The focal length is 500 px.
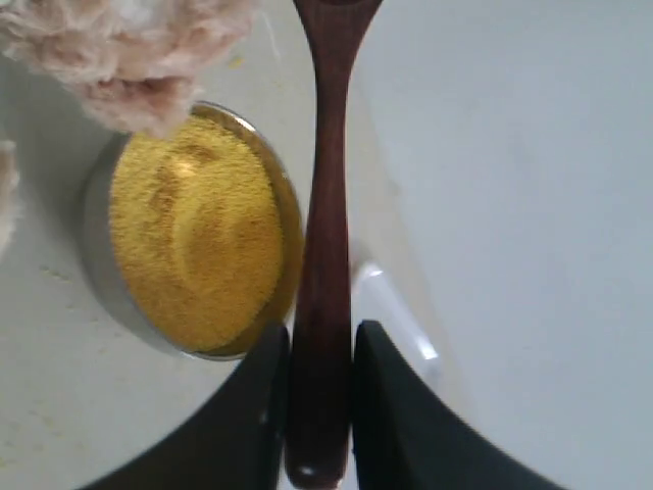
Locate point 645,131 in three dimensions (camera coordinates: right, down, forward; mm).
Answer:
(288, -83, 455)

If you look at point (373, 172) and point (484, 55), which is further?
point (373, 172)

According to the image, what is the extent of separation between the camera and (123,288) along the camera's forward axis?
21.9cm

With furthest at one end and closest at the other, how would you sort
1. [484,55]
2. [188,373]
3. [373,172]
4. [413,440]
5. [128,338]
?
1. [373,172]
2. [484,55]
3. [188,373]
4. [128,338]
5. [413,440]

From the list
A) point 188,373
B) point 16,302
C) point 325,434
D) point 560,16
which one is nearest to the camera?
point 325,434

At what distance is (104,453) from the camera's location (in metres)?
0.267

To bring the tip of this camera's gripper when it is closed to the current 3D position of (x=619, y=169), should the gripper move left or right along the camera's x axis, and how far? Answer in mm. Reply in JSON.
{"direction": "right", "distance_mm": 277}

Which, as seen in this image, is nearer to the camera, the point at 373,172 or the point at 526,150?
the point at 526,150

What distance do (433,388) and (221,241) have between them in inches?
14.75

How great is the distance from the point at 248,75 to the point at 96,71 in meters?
0.240

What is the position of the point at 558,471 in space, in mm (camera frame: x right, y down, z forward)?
(285, 301, 618)

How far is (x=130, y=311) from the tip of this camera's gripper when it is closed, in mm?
138

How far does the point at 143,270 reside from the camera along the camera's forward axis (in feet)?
0.827

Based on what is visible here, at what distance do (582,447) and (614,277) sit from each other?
22.2 centimetres

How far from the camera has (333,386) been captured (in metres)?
0.101

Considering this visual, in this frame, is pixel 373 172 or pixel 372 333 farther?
pixel 373 172

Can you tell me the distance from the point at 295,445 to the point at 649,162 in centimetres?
48.0

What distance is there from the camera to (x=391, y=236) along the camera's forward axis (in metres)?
0.575

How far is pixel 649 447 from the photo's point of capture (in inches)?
21.30

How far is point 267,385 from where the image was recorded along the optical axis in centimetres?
8.6

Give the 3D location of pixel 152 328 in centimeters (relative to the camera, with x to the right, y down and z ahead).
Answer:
(-7.7, 4.7, 22.8)

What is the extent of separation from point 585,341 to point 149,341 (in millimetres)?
475

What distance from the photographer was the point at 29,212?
0.255 metres

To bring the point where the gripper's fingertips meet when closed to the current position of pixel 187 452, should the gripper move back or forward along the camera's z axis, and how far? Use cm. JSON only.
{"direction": "back", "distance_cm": 5.3}

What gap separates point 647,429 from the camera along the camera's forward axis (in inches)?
21.09

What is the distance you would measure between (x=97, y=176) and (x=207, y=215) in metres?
0.079

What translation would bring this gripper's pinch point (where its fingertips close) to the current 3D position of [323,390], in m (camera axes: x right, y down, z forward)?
(0.000, 0.001, -0.020)
